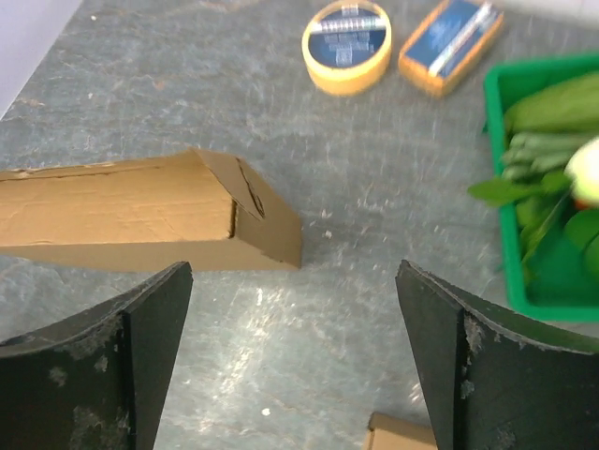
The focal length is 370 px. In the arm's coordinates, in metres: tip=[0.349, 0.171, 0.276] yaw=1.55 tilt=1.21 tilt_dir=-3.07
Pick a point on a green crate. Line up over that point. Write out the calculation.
Green crate: pixel (564, 292)
Spot straight below the gripper: (353, 315)
Error right in the picture ≈ 0.202 m
Error up in the picture ≈ 0.013 m
Picture right, in the arm's axes = (cos(yaw), sin(yaw)) = (cos(1.55), sin(1.55)) = (0.021, 1.000)
Picture up, in the arm's axes = (-sin(yaw), cos(yaw)) = (-1.000, 0.021)
Move = error right · picture right + error up · picture up = 0.202 · (0.021, 1.000) + 0.013 · (-1.000, 0.021) = (-0.009, 0.202) m
New position = tip + move = (0.349, 0.171) + (-0.009, 0.202) = (0.340, 0.373) m
Length of the move = √((-0.009)² + 0.202²) = 0.202 m
Lined up to begin with (within 0.02 m)? 0.202 ≥ 0.02, so no
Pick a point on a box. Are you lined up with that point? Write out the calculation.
Box: pixel (197, 205)
Spot straight below the gripper: (353, 315)
Error right in the picture ≈ -0.090 m
Error up in the picture ≈ 0.067 m
Picture right, in the arm's axes = (cos(yaw), sin(yaw)) = (cos(1.55), sin(1.55)) = (0.021, 1.000)
Picture up, in the arm's axes = (-sin(yaw), cos(yaw)) = (-1.000, 0.021)
Move = error right · picture right + error up · picture up = -0.090 · (0.021, 1.000) + 0.067 · (-1.000, 0.021) = (-0.069, -0.089) m
New position = tip + move = (0.349, 0.171) + (-0.069, -0.089) = (0.280, 0.082) m
Length of the move = √((-0.069)² + (-0.089)²) = 0.113 m
Lined up (within 0.02 m)? 0.113 ≥ 0.02, so no
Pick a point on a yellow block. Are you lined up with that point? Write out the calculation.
Yellow block: pixel (354, 79)
Spot straight below the gripper: (353, 315)
Error right in the picture ≈ 0.021 m
Error up in the picture ≈ 0.268 m
Picture right, in the arm's axes = (cos(yaw), sin(yaw)) = (cos(1.55), sin(1.55)) = (0.021, 1.000)
Picture up, in the arm's axes = (-sin(yaw), cos(yaw)) = (-1.000, 0.021)
Move = error right · picture right + error up · picture up = 0.021 · (0.021, 1.000) + 0.268 · (-1.000, 0.021) = (-0.268, 0.027) m
New position = tip + move = (0.349, 0.171) + (-0.268, 0.027) = (0.081, 0.198) m
Length of the move = √((-0.268)² + 0.027²) = 0.269 m
Lined up (within 0.02 m)? 0.269 ≥ 0.02, so no
